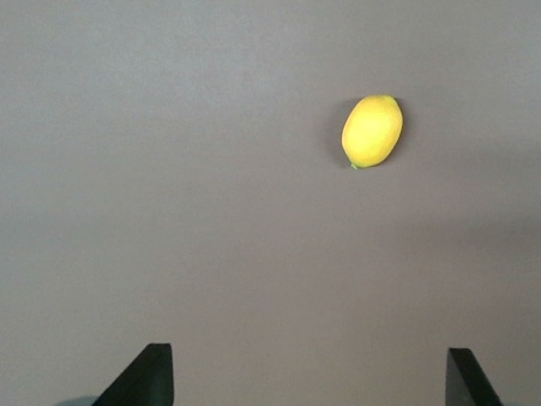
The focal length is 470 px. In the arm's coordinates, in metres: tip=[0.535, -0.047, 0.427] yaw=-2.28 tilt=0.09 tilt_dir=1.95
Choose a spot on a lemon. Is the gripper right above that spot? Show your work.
Lemon: pixel (374, 123)
Going straight down, the gripper lands at: (346, 186)
Gap right in the picture: about 0.035 m
Gap up in the picture: about 0.080 m
Picture right, in the arm's axes = (cos(yaw), sin(yaw)) = (cos(-2.28), sin(-2.28)) = (-0.651, -0.759)
Picture up, in the arm's axes = (-sin(yaw), cos(yaw)) = (0.759, -0.651)
Move = gap right * picture right + gap up * picture up = 0.035 * (-0.651, -0.759) + 0.080 * (0.759, -0.651) = (0.038, -0.079) m
Goal = tip + move = (0.535, -0.047) + (0.038, -0.079) = (0.573, -0.126) m
Length of the move = sqrt(0.038^2 + (-0.079)^2) = 0.088 m
Lined up (within 0.02 m)? 0.088 >= 0.02, so no
